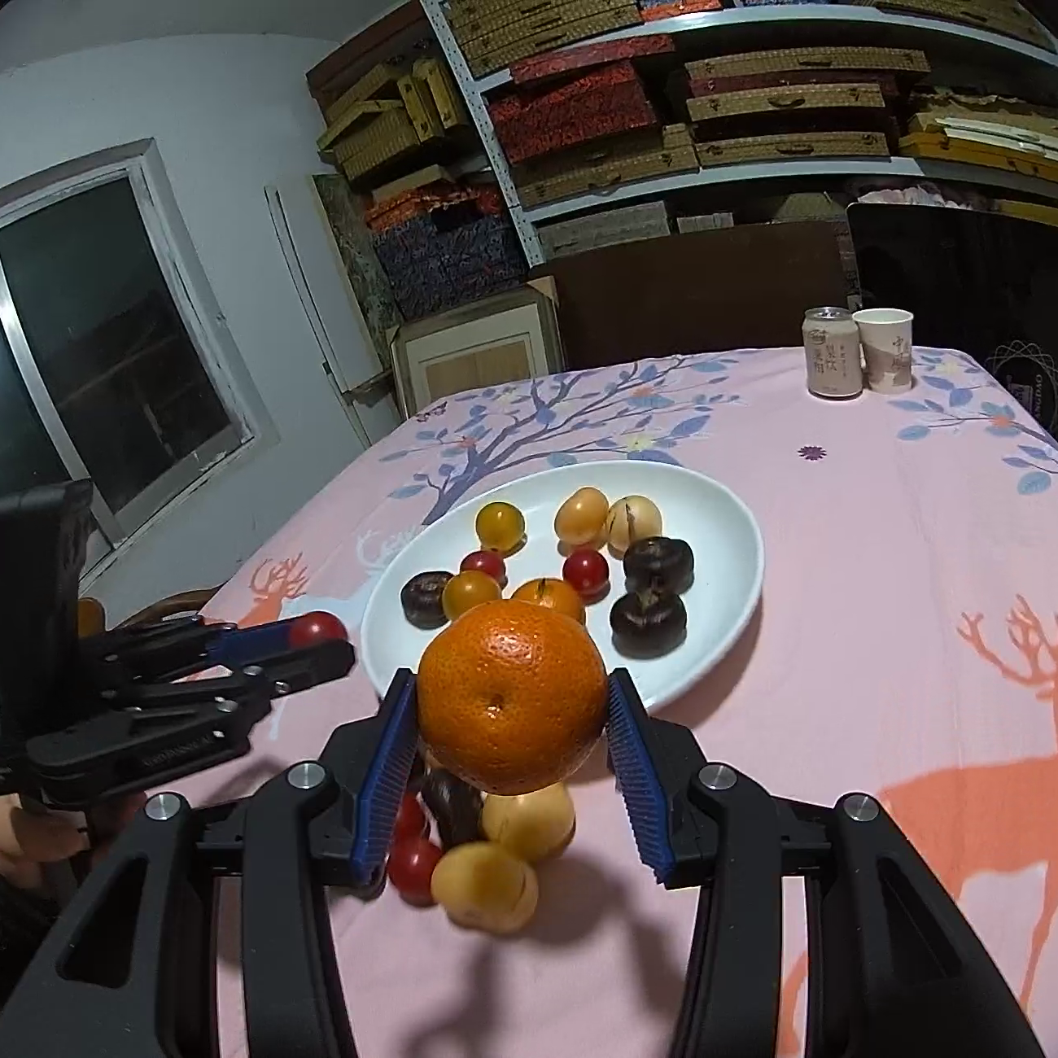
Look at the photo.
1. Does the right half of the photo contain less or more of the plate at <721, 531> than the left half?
More.
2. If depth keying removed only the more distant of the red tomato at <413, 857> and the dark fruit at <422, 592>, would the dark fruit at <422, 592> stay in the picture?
No.
